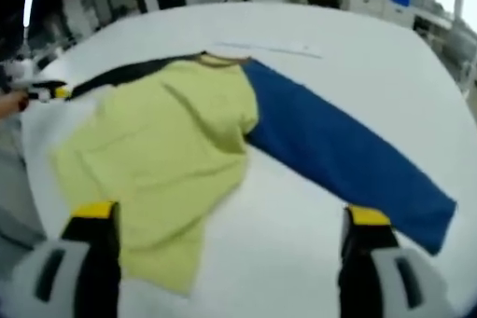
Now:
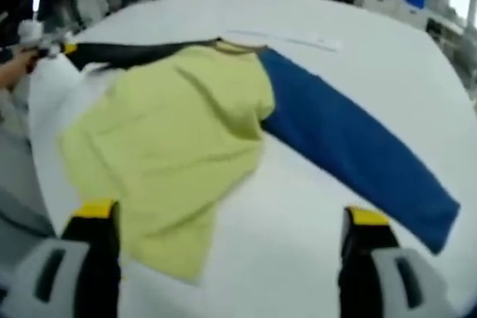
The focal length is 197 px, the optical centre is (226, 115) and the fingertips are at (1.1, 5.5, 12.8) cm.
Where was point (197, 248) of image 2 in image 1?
[188, 261]
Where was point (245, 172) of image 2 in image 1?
[231, 185]
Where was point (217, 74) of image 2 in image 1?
[201, 88]
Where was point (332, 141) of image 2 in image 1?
[318, 150]
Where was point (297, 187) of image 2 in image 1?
[283, 198]
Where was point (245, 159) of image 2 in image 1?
[231, 172]
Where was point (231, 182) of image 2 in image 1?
[217, 196]
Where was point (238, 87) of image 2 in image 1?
[222, 100]
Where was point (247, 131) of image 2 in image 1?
[232, 145]
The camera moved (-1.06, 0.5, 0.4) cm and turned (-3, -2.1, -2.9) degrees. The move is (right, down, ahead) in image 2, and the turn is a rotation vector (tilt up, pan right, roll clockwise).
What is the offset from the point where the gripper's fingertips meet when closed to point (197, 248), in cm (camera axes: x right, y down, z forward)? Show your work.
Same point in image 1: (188, 261)
Lens distortion: too large to triangulate
Depth by eye: about 14.7 cm
Right of the camera: about -2.6 cm
Down from the camera: about 12.1 cm
Offset = (right, down, depth) - fingertips = (-2.6, 12.1, 14.7) - (1.1, 5.5, 12.8) = (-3.7, 6.6, 1.9) cm
Would the fingertips close on that exact spot? no
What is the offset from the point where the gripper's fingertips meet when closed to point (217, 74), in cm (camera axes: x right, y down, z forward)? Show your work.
Same point in image 1: (201, 88)
Lens distortion: small
Corrected for the turn = (201, 88) rotated by (3, 2.1, 2.9) degrees = (210, 76)
Disparity in x = 210 - 217 = -7 px, too small to triangulate
Depth by eye: about 33.7 cm
Right of the camera: about -1.6 cm
Down from the camera: about -7.2 cm
Offset = (right, down, depth) - fingertips = (-1.6, -7.2, 33.7) - (1.1, 5.5, 12.8) = (-2.7, -12.7, 20.9) cm
Would the fingertips close on that exact spot? no
